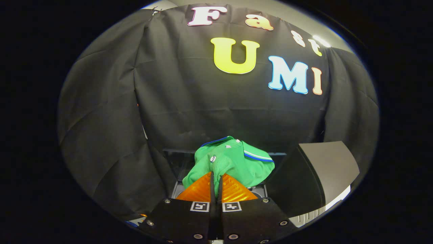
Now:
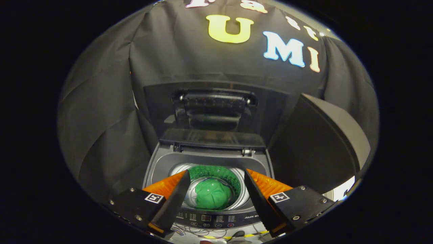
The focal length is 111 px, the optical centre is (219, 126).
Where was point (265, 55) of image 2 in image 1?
[270, 85]
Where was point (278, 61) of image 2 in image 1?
[282, 90]
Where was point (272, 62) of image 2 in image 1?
[276, 93]
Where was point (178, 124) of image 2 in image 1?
hidden
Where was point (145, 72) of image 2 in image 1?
[153, 107]
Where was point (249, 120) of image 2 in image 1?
hidden
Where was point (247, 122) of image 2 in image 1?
hidden
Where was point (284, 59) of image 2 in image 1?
[288, 87]
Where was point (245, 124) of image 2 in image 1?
hidden
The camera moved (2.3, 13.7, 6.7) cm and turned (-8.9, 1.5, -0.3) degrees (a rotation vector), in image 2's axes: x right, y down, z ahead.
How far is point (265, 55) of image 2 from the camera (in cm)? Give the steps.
Same point in image 1: (270, 85)
Lens distortion: too large to triangulate
Depth by eye ≈ 55.2 cm
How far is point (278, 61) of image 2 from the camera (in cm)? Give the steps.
Same point in image 1: (282, 90)
Lens distortion: too large to triangulate
Depth by eye ≈ 56.8 cm
